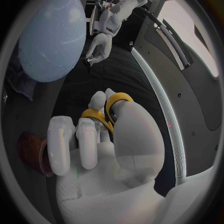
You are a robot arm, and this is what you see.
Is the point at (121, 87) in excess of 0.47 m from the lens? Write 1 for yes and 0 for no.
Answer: 1
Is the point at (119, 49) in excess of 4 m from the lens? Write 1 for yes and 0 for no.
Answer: 0
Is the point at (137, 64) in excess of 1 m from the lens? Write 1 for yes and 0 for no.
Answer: 1
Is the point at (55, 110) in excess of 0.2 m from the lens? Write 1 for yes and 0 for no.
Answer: 1
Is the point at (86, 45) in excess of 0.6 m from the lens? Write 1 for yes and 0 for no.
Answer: 1
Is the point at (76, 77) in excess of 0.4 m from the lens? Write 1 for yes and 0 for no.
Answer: 1
